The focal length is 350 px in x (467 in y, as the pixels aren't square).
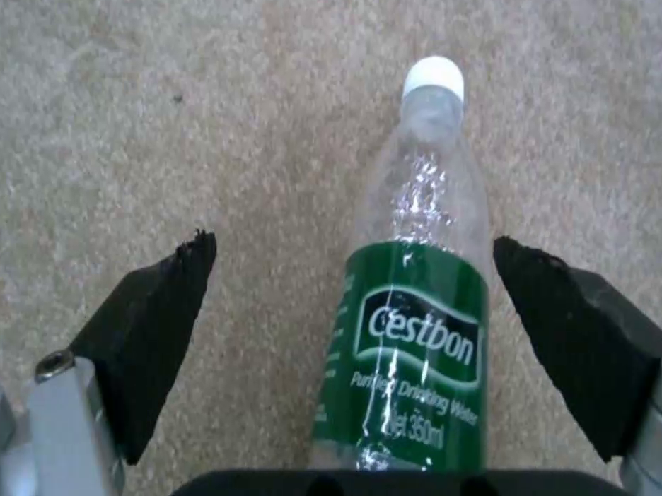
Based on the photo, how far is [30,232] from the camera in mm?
150

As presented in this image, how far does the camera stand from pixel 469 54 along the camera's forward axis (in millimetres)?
227

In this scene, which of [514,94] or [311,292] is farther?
[514,94]

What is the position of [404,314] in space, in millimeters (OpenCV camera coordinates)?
(22, 15, 104)

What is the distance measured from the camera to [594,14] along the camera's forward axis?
26.1cm

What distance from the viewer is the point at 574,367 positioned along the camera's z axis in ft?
0.288

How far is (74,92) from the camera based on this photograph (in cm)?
17.2

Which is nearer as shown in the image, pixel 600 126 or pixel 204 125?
pixel 204 125

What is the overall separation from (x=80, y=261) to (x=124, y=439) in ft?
0.347

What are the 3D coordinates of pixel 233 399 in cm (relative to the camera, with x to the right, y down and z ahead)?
(-4.1, 4.8, 14.4)

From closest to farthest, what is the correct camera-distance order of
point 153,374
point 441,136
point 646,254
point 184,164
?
point 153,374
point 441,136
point 184,164
point 646,254

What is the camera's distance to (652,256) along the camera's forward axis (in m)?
0.204

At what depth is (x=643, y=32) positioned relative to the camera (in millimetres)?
264

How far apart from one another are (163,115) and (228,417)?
119mm

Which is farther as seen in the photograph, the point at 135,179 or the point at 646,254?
the point at 646,254

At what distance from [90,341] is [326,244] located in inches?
4.42

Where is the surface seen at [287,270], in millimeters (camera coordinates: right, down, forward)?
(-21, 8, 164)

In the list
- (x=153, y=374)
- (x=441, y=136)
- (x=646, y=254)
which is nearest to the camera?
(x=153, y=374)

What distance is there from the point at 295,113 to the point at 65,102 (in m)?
0.116

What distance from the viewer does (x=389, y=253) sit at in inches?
4.43

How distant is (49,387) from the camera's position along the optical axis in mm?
62

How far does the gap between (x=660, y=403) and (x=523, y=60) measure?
0.215 metres

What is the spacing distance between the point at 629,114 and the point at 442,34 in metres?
0.137
